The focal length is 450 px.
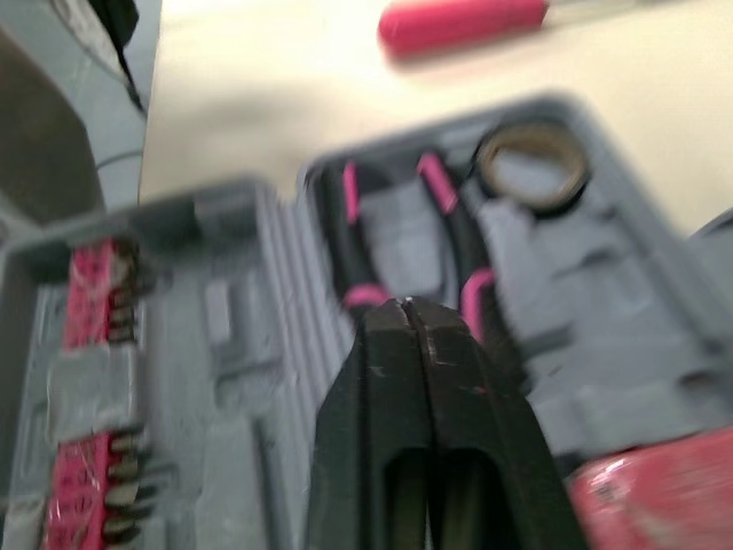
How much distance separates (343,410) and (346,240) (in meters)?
0.111

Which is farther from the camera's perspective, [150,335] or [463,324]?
[150,335]

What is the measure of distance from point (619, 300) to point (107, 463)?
174mm

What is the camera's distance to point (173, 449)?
0.144 meters

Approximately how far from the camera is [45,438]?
0.152 metres

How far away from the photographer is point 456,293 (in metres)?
0.157

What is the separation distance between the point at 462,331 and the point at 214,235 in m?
0.137

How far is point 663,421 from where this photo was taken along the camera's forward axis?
12.9cm

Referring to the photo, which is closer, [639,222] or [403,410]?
[403,410]

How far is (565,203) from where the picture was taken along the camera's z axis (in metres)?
0.171

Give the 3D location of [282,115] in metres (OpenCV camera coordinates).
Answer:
(-0.043, -0.082, 0.227)

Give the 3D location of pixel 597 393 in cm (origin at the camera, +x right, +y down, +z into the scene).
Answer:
(7.0, 3.6, 13.6)

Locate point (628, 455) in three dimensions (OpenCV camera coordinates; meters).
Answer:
(0.072, 0.049, 0.122)

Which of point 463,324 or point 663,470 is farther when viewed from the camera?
point 663,470

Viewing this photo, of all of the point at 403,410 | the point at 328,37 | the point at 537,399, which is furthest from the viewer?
the point at 328,37

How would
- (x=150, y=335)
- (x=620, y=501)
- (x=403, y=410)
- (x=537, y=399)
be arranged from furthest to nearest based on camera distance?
1. (x=150, y=335)
2. (x=537, y=399)
3. (x=620, y=501)
4. (x=403, y=410)

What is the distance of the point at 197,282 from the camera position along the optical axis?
175 mm

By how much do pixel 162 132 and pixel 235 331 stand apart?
0.432 ft

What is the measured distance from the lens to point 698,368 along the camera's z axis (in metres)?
0.135

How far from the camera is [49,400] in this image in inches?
5.87

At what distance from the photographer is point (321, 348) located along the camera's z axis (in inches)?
5.67

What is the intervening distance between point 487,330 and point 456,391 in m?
0.085

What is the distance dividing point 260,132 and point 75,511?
171mm
